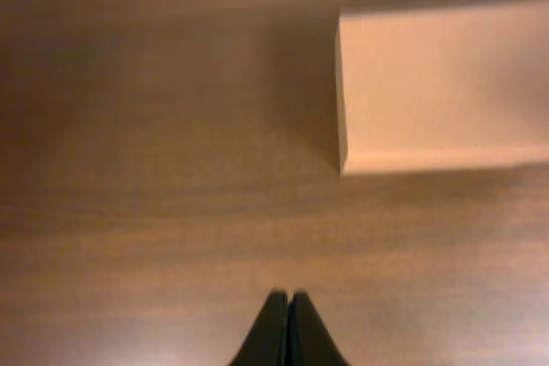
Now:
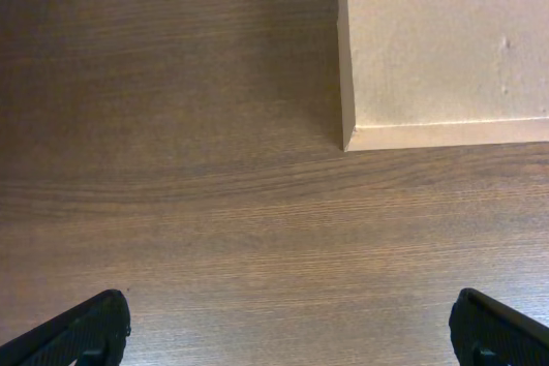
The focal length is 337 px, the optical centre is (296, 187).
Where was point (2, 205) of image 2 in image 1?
[51, 218]
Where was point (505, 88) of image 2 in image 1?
[463, 128]
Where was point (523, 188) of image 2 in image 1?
[490, 207]
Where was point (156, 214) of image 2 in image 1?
[182, 227]
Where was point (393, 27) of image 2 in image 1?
[377, 81]
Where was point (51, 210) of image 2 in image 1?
[92, 223]
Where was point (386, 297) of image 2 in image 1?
[376, 298]
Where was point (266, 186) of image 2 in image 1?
[275, 204]
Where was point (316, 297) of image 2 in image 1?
[318, 298]
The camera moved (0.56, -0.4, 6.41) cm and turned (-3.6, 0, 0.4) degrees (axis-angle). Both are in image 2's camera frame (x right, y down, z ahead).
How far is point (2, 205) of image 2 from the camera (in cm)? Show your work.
Match in image 1: (51, 218)
Lens distortion: small
With the camera's turn undone = (51, 218) rotated by (3.6, 0, -0.4) degrees = (52, 198)
Disparity in x = 52 - 2 = 50 px
Pixels from centre = 52 - 296 = -244 px
Depth = (focal length * move right - pixels from centre * move ahead) / disparity = (337 * 0.56 - (-244) * 6.41) / 50 = (188.72 - (-1564.04)) / 50 = 1752.76 / 50 = 35.1 cm
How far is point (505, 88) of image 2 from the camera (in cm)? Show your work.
Match in image 1: (463, 128)
Lens distortion: small
With the camera's turn undone = (463, 128) rotated by (3.6, 0, -0.4) degrees = (465, 105)
Disparity in x = 465 - 505 = -40 px
Pixels from centre = 465 - 296 = 169 px
Depth = (focal length * move right - pixels from centre * move ahead) / disparity = (337 * 0.56 - 169 * 6.41) / (-40) = (188.72 - 1083.29) / (-40) = -894.57 / (-40) = 22.4 cm
